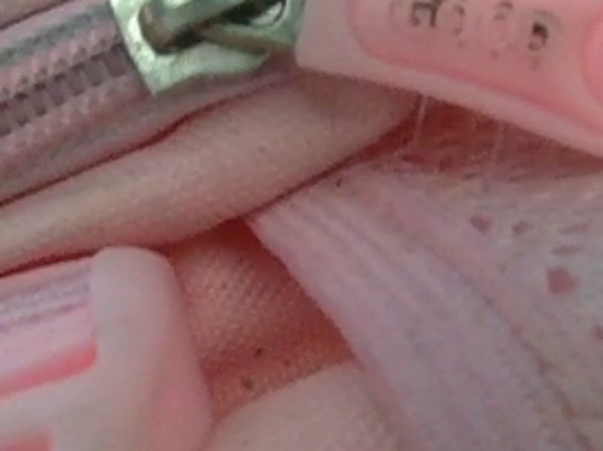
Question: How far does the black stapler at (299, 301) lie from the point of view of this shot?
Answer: This image doesn't seem to have a black stapler in it.

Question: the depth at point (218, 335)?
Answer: About 7.4 cm.

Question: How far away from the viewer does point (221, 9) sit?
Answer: The camera is 6.7 cm from point (221, 9).

